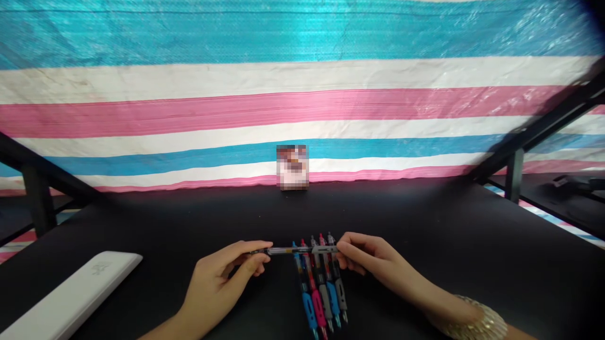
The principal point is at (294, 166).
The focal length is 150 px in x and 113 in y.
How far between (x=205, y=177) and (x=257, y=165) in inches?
5.96

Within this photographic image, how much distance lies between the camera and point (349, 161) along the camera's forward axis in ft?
1.319

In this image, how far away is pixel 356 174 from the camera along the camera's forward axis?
0.436 meters

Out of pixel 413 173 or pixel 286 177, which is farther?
pixel 413 173

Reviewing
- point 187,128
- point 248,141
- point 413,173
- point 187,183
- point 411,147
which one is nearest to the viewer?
point 187,128

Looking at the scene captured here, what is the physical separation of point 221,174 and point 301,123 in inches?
10.99

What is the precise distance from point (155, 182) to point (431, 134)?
724mm

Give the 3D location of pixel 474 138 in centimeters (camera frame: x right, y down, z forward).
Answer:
(46.5, -9.6, 37.5)

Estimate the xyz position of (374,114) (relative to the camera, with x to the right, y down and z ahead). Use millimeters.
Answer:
(170, -147, 309)

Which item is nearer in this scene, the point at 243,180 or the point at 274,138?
the point at 274,138

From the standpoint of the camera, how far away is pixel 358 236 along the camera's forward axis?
22.2 cm

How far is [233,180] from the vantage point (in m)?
0.419

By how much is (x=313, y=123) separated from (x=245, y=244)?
1.033 ft

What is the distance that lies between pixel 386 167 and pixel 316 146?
22.5cm

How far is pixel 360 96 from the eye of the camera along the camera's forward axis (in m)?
0.286

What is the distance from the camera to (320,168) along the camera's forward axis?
40.9 cm

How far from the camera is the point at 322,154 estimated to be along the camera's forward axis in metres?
0.391

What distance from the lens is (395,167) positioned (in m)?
0.422

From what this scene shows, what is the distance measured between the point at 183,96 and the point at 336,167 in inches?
14.85

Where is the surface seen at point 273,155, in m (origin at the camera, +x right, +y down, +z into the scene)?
(-0.055, -0.039, 0.381)

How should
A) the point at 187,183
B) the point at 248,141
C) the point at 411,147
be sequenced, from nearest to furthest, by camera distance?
the point at 248,141 → the point at 411,147 → the point at 187,183

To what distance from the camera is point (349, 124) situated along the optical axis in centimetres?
32.8

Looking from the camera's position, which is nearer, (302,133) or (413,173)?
(302,133)
